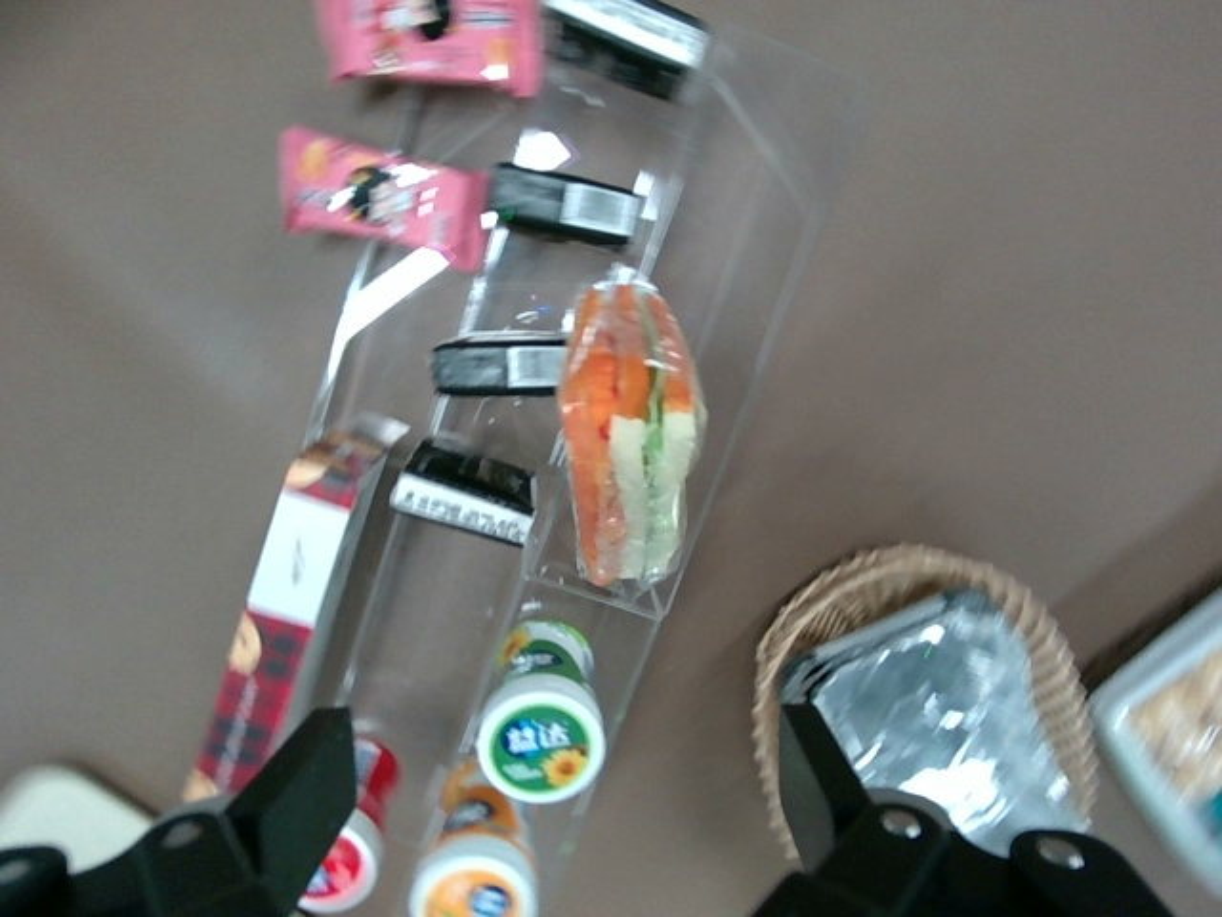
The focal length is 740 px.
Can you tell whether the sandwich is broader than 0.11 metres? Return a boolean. False
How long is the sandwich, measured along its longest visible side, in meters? I make the sandwich about 0.155 metres.
